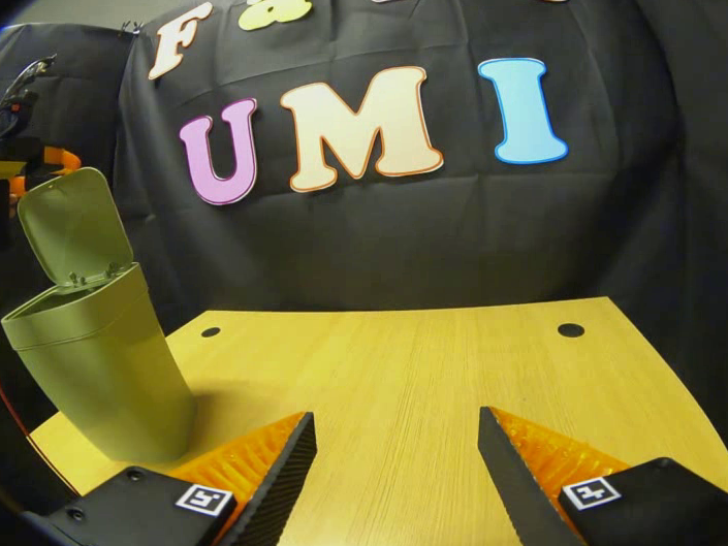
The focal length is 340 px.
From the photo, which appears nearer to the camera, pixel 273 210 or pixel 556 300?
pixel 556 300

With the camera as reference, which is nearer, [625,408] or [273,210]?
[625,408]

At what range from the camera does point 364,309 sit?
2.621 feet

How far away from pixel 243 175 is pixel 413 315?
0.561 m

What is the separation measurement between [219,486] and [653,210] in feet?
2.861

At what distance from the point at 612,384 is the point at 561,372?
0.083 metres

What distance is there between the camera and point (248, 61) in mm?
708

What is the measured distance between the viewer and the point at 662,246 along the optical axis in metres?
0.561

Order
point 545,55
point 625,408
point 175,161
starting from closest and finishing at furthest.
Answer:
point 625,408, point 545,55, point 175,161

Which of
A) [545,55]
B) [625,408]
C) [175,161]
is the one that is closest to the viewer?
[625,408]

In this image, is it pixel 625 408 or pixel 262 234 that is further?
pixel 262 234

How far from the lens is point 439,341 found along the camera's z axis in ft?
1.867

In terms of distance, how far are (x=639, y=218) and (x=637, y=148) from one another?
0.183 meters

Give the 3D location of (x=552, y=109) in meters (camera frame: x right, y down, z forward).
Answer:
(0.384, -0.398, 0.558)

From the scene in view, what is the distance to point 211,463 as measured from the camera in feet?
0.306

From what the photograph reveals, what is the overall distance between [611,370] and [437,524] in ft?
1.149

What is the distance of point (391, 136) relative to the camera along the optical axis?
2.191 feet

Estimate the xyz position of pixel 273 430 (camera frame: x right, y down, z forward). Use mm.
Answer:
(-40, 74, 126)

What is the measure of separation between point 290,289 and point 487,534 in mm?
737

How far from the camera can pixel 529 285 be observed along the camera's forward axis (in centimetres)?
67.5

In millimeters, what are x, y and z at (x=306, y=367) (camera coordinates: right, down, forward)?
(-98, 177, 542)

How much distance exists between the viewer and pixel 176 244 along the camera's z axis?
917 millimetres

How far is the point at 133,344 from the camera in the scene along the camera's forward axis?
322mm
